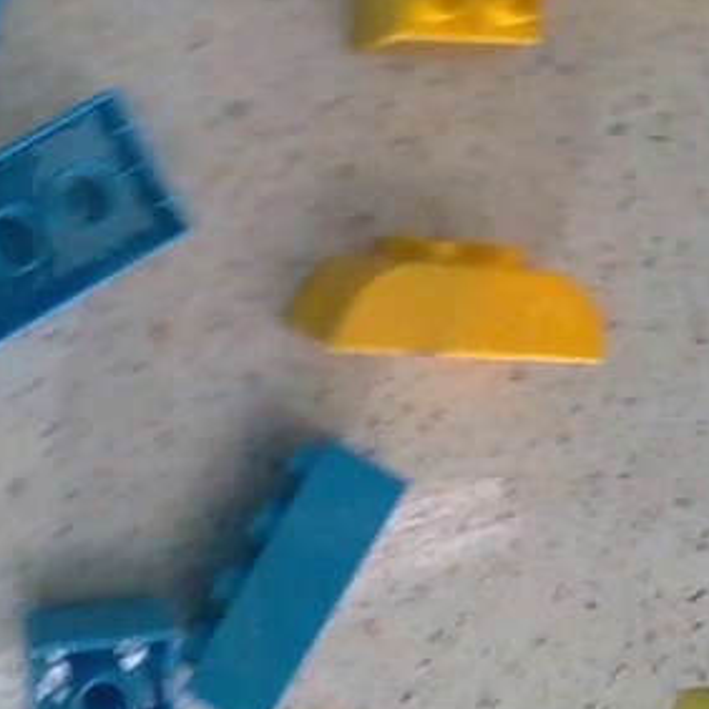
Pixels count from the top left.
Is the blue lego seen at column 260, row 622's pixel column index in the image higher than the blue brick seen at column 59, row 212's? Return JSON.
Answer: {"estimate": "yes"}
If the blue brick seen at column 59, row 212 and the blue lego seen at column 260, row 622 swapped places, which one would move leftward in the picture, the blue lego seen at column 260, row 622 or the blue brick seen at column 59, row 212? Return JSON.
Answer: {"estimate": "the blue lego"}
